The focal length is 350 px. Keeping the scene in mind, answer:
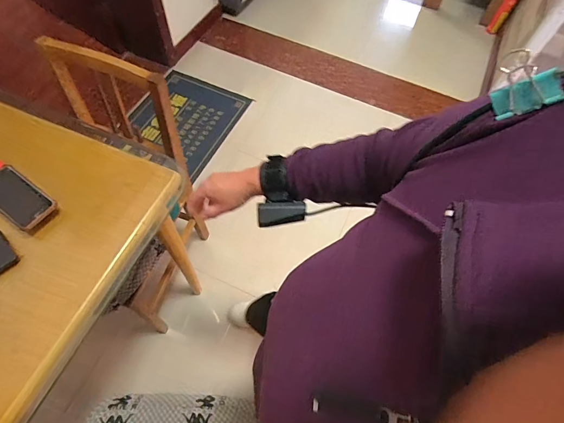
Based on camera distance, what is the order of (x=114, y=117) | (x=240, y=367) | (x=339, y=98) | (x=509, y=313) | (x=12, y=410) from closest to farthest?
(x=509, y=313) < (x=12, y=410) < (x=114, y=117) < (x=240, y=367) < (x=339, y=98)

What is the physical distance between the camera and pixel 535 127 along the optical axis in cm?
18.8

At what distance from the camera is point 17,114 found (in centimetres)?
74.2

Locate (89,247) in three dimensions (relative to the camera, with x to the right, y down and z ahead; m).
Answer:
(-0.342, 0.064, 0.615)

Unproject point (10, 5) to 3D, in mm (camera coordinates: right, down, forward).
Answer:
(-1464, -1110, 1862)

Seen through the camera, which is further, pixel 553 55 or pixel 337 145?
pixel 553 55

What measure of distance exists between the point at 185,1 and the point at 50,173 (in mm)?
1563

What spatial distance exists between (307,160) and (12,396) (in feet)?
1.832

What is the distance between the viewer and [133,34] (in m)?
1.833

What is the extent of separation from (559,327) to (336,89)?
197.8 cm

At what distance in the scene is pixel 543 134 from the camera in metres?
0.185

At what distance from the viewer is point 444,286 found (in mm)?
162

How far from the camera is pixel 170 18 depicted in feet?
5.952

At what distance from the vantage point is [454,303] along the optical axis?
0.515 feet

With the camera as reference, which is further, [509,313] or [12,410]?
[12,410]

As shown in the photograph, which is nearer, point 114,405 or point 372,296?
point 372,296

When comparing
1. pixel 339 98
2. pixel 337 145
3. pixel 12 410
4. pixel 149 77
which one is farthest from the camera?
pixel 339 98

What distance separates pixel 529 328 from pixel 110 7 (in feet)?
6.971

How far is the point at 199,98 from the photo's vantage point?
71.14 inches

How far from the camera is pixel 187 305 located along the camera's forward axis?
1.322 m

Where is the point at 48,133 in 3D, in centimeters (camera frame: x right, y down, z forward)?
(-47.5, -15.8, 70.2)

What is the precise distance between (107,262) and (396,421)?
56.3cm

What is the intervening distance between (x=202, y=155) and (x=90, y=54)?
36.26 inches
